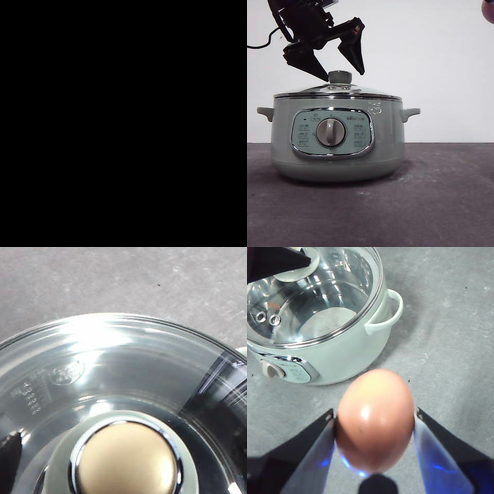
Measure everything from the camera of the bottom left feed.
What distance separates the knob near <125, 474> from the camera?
The knob near <125, 474> sits about 4.8 in away.
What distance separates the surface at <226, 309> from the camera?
The surface at <226, 309> sits about 16.3 in away.
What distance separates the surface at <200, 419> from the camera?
The surface at <200, 419> sits about 8.9 in away.
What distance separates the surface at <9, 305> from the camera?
The surface at <9, 305> sits about 15.4 in away.
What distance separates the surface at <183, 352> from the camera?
The surface at <183, 352> sits about 8.6 in away.
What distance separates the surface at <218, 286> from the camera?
The surface at <218, 286> sits about 17.0 in away.
